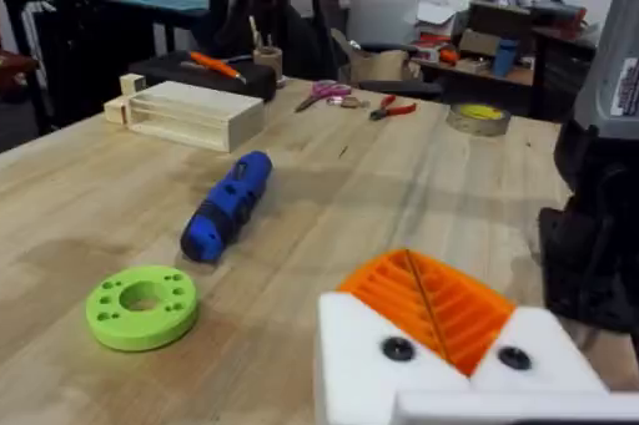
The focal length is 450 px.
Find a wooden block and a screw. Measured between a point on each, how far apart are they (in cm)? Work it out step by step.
Wooden block: at (202, 117), depth ~ 67.3 cm
Screw: at (396, 347), depth ~ 11.1 cm
Gap in the image plane ~ 25.4 cm
Depth gap = 67.3 - 11.1 = 56.2 cm
Total distance = sqrt(gap in the image plane**2 + depth gap**2) = sqrt(25.4**2 + 56.2**2) = 61.7 cm
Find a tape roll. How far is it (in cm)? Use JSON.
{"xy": [477, 119], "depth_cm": 78.4}
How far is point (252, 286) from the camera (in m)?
0.426
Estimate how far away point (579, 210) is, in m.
0.422
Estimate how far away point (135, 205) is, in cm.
53.5
